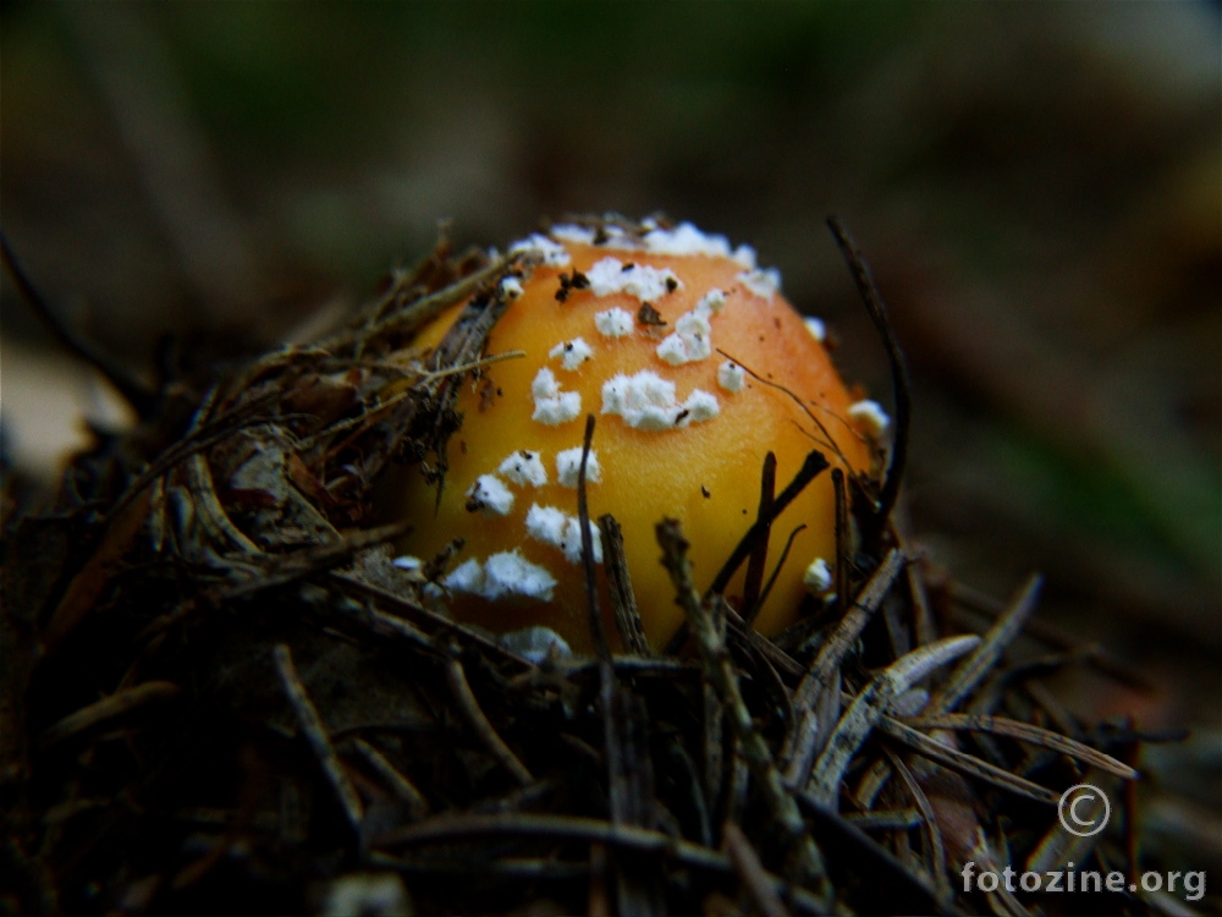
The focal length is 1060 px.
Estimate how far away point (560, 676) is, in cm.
7.0
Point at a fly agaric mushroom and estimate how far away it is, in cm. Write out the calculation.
Pixel: (648, 438)
Opposite edges: (420, 555), (820, 324)
Apparent span = sqrt((820 - 420)^2 + (555 - 324)^2) = 462 px
Real span ≈ 3.6 cm
Depth = focal length * real span / apparent span = 1060 * 3.6 / 462 = 8.3 cm
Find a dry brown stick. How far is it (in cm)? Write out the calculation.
Pixel: (741, 713)
Opposite edges: (660, 522), (825, 904)
Apparent span = sqrt((825 - 660)^2 + (904 - 522)^2) = 416 px
Real span ≈ 2.6 cm
Depth = focal length * real span / apparent span = 1060 * 2.6 / 416 = 6.6 cm
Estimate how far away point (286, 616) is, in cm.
7.2
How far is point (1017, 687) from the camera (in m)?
0.10
